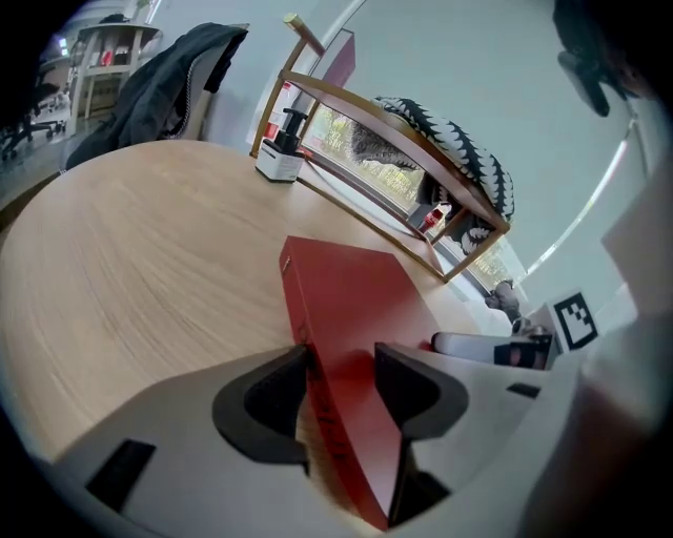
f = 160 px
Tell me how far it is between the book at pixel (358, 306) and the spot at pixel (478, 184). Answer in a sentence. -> The distance is about 13.6 inches.
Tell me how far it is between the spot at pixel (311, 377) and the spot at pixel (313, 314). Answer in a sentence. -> The distance is about 1.9 inches.
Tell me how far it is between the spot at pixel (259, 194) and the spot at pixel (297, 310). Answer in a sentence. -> The distance is about 8.2 inches.
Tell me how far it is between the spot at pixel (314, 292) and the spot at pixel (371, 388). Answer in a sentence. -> The distance is about 3.1 inches.
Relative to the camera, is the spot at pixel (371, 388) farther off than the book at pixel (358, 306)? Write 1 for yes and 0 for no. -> 0
